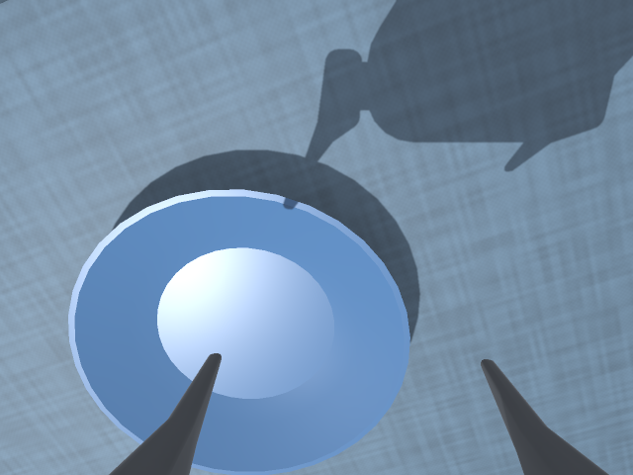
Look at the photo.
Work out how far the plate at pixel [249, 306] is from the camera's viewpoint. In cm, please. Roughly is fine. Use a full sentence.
The camera depth at the plate at pixel [249, 306] is 25 centimetres.
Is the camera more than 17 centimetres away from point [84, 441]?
Yep
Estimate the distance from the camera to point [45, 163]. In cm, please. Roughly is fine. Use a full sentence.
Point [45, 163] has a depth from the camera of 23 centimetres.
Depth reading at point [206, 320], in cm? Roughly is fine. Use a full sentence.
The distance from the camera to point [206, 320] is 26 centimetres.
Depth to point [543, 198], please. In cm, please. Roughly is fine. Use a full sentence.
Point [543, 198] sits 23 centimetres from the camera.
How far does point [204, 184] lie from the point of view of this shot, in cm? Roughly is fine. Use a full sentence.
The z-distance from the camera to point [204, 184] is 23 centimetres.
